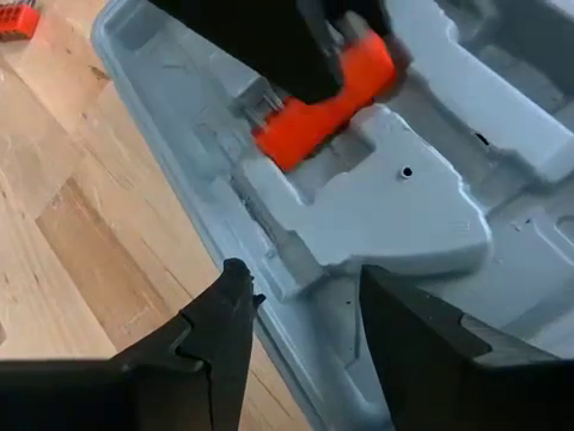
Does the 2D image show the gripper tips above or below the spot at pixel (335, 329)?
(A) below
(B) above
B

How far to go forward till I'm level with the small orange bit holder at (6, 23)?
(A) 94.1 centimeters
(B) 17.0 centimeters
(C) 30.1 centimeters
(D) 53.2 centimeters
B

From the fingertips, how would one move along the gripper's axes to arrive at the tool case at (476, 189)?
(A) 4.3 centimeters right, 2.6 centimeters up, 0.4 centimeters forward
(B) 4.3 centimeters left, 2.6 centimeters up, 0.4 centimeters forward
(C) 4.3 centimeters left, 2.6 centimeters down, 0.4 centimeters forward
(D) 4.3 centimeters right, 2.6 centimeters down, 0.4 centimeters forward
A

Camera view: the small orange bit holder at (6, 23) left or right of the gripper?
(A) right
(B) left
B

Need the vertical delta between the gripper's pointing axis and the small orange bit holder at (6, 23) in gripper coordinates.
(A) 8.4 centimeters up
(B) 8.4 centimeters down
A

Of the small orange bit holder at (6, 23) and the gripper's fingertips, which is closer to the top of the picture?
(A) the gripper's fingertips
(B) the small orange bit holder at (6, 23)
B

